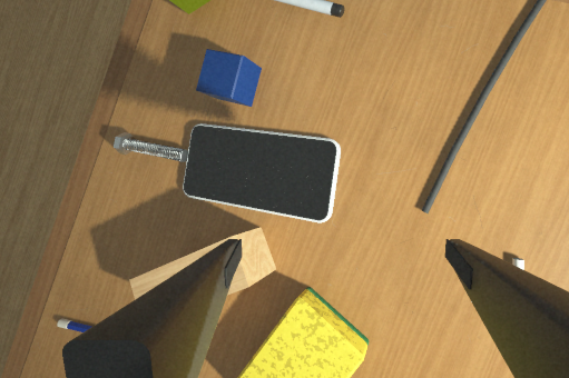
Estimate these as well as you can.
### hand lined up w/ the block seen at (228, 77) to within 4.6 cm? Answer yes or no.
No.

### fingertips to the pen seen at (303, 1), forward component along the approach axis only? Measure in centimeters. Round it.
16 cm.

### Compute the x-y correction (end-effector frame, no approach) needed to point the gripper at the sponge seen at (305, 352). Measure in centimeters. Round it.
2 cm left and 12 cm down.

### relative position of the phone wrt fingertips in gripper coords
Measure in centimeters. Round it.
6 cm left, 0 cm up and 14 cm forward.

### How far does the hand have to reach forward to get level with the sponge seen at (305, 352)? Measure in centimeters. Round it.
7 cm.

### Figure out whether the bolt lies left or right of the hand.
Left.

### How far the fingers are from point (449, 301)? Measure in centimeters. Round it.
14 cm.

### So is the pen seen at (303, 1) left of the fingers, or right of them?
Left.

